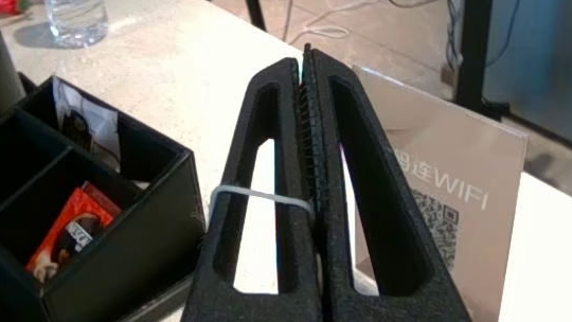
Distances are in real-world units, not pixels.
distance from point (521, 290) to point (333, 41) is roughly 2015 millimetres
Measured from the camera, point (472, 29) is 1413 millimetres away.
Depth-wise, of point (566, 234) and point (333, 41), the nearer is point (566, 234).
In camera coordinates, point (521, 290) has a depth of 439 millimetres.
